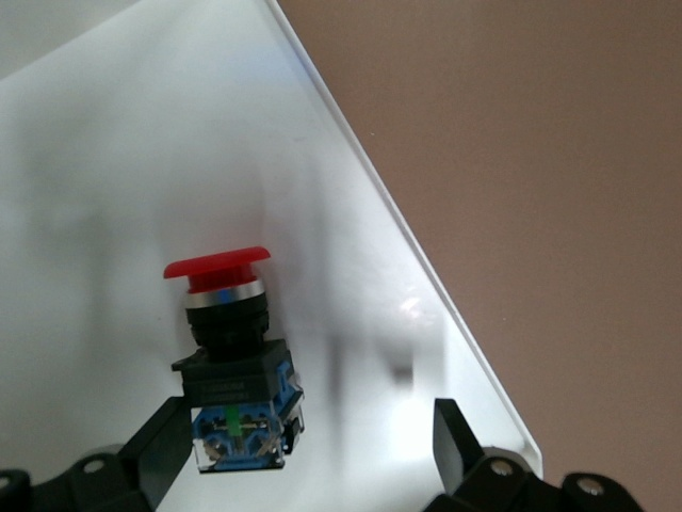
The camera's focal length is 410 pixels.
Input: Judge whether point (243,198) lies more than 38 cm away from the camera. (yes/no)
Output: no
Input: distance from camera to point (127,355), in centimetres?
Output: approx. 17.7 cm
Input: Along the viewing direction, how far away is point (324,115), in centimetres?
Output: approx. 17.5 cm
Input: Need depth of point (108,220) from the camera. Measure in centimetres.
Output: approx. 17.2 cm
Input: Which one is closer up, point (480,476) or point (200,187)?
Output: point (480,476)
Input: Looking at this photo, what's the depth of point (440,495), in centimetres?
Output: approx. 8.9 cm
